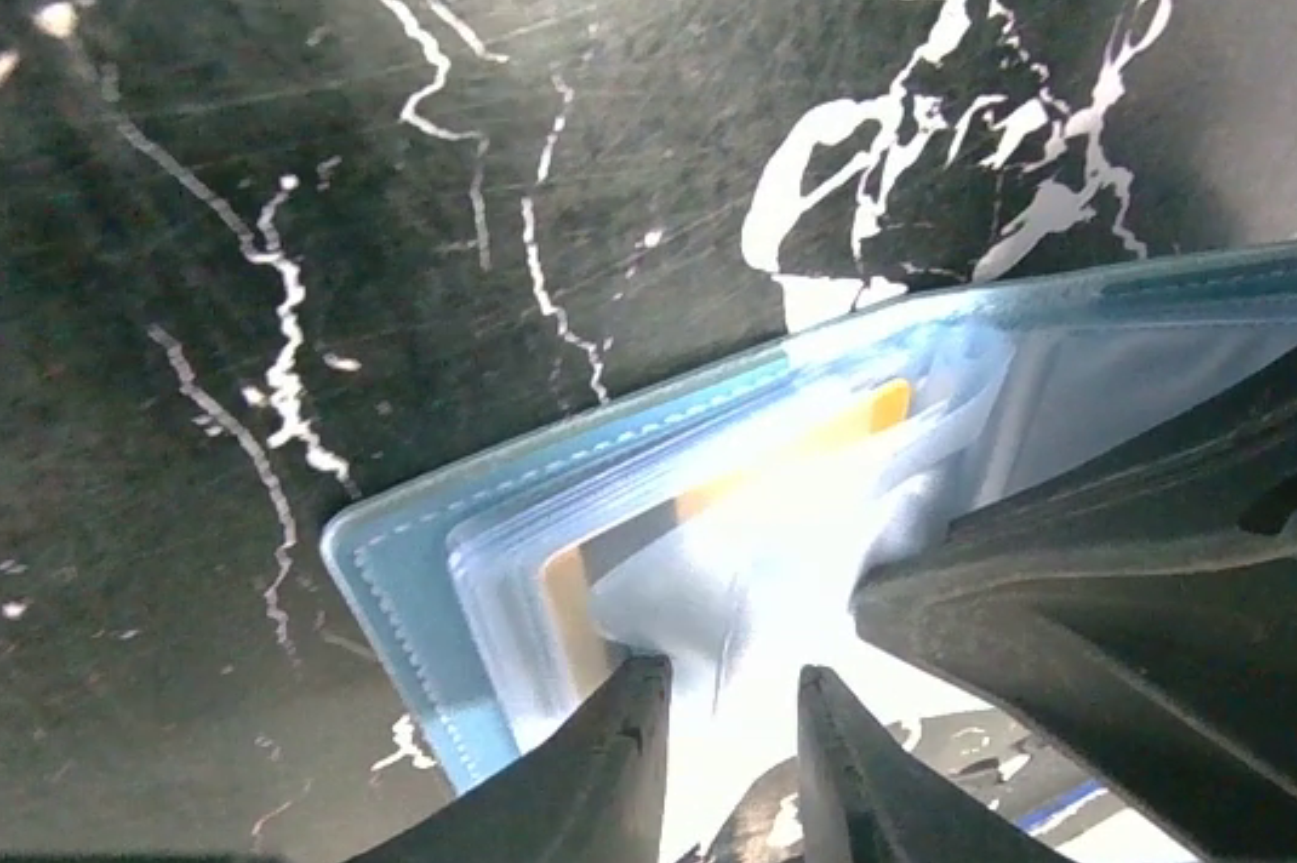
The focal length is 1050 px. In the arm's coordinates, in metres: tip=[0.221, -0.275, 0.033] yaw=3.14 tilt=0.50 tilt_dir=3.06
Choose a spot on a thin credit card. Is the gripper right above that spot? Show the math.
Thin credit card: at (878, 408)
Going straight down, the gripper lands at: (693, 624)
Gap right in the image ≈ 0.029 m
Gap up in the image ≈ 0.030 m
Image right, in the arm's axes = (cos(yaw), sin(yaw)) = (cos(3.14), sin(3.14)) = (-1.000, 0.002)
Image up, in the arm's axes = (-sin(yaw), cos(yaw)) = (-0.002, -1.000)
Move = gap right × image right + gap up × image up = 0.029 × (-1.000, 0.002) + 0.030 × (-0.002, -1.000) = (-0.029, -0.030) m
Goal = tip + move = (0.221, -0.275) + (-0.029, -0.030) = (0.192, -0.305) m
Distance to move = √((-0.029)² + (-0.030)²) = 0.042 m
Lined up (within 0.02 m)? 0.042 ≥ 0.02, so no
